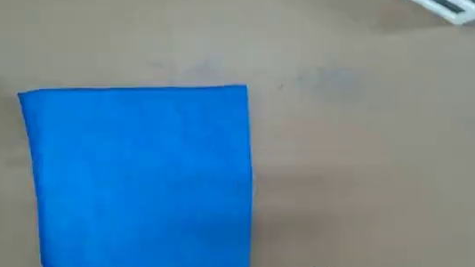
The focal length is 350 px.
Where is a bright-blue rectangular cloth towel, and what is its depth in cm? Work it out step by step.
Pixel: (142, 170)
Opposite edges: (34, 187), (251, 183)
Size in pixels = √((251 - 34)² + (187 - 183)²) = 217 px
Physical size ≈ 37.8 cm
Distance = focal length · physical size / size in pixels = 350 · 37.8 / 217 = 61.0 cm
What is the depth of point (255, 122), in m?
0.592
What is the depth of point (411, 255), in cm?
64.2
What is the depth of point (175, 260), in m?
0.627
